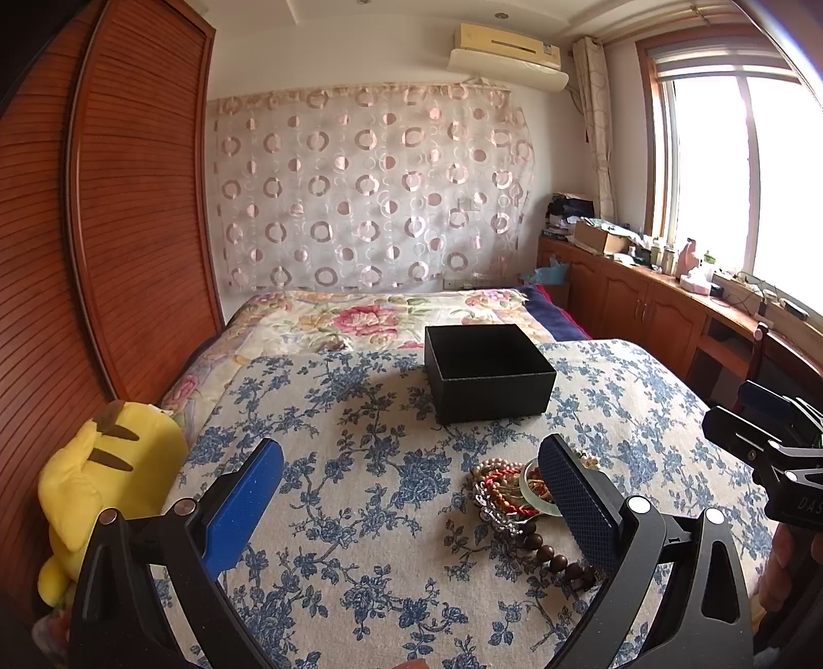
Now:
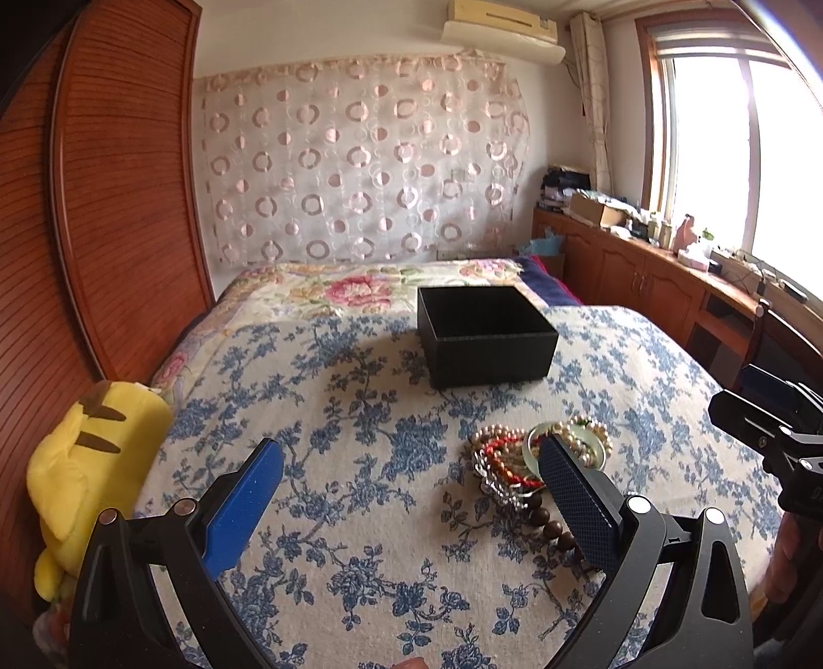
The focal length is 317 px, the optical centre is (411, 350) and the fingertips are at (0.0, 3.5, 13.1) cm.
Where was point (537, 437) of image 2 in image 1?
[534, 469]
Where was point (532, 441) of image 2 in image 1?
[529, 473]
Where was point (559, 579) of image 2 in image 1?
[551, 597]
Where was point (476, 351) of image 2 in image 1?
[478, 391]
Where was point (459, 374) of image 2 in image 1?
[462, 410]
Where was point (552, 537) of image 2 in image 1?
[545, 559]
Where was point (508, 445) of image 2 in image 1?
[506, 477]
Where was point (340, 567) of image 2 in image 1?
[352, 584]
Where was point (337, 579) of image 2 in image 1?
[349, 595]
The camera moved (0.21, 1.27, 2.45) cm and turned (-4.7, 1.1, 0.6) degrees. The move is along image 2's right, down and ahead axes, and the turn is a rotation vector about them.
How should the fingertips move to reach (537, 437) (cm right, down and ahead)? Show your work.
Same point in image 1: (534, 469)
Lens distortion: too large to triangulate
Depth by eye ≈ 23.4 cm
Right of the camera ≈ 10.2 cm
Down from the camera ≈ 7.1 cm
From the fingertips = (right, down, depth) - fingertips = (10.2, 7.1, 23.4) - (0.0, 3.5, 13.1) = (10.2, 3.6, 10.3) cm
Would closing now pinch that exact spot? no
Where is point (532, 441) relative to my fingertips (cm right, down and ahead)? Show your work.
Same point in image 1: (529, 473)
Lens distortion: too large to triangulate
Depth by eye ≈ 22.9 cm
Right of the camera ≈ 9.6 cm
Down from the camera ≈ 7.2 cm
From the fingertips = (right, down, depth) - fingertips = (9.6, 7.2, 22.9) - (0.0, 3.5, 13.1) = (9.6, 3.7, 9.8) cm
Would closing now pinch that exact spot? no
